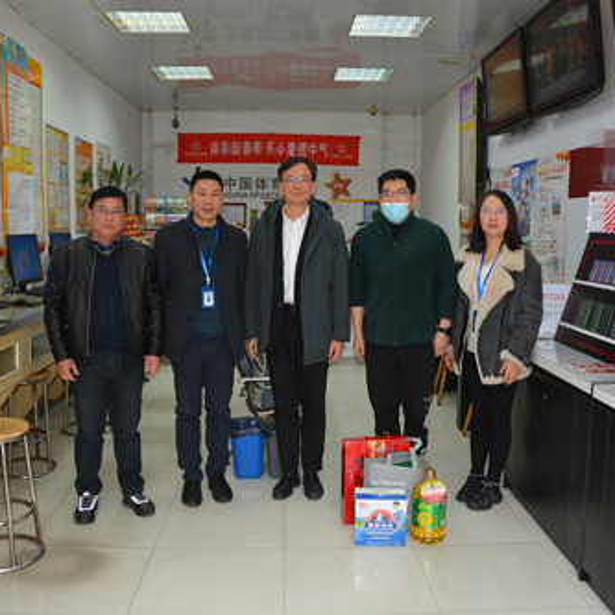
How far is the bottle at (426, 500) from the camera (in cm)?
329.7
